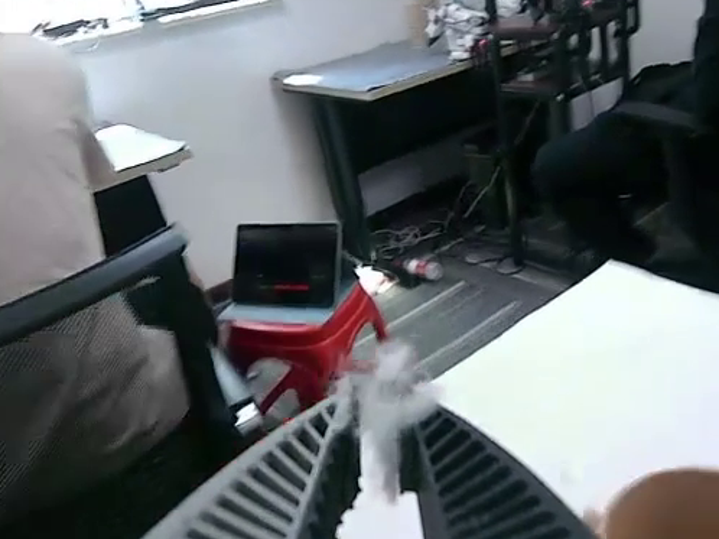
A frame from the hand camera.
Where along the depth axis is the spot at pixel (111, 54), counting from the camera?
7 ft.
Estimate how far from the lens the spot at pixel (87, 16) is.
7 ft.
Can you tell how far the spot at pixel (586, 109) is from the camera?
7 ft.
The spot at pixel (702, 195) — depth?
5 ft.
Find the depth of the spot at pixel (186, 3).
7 ft.
